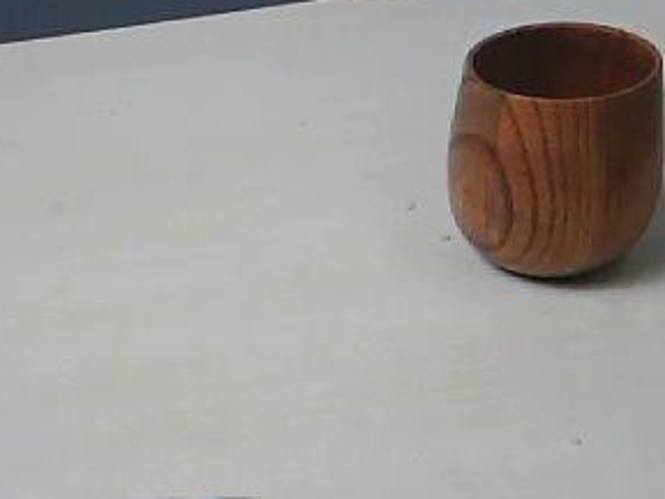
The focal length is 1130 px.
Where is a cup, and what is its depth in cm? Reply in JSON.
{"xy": [557, 151], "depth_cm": 41.3}
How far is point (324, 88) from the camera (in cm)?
61.5
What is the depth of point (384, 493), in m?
0.369
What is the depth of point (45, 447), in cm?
40.2
